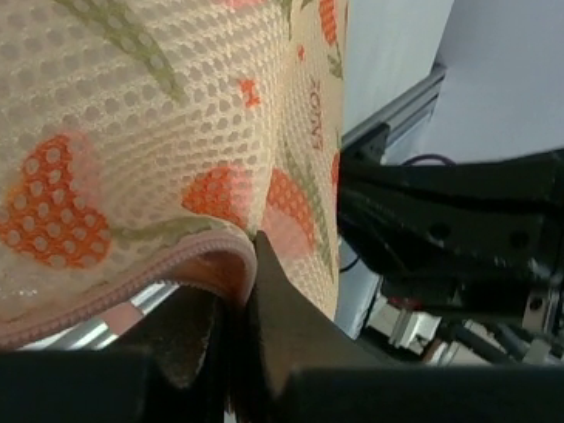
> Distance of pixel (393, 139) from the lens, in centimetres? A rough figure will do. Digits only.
79
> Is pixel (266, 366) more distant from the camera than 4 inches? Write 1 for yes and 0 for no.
0
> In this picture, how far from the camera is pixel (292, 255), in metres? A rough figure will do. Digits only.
0.15
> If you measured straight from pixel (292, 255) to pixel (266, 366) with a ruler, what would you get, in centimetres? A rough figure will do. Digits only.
8
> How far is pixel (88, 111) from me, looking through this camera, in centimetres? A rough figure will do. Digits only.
9
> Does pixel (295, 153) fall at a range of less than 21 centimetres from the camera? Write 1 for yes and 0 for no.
1
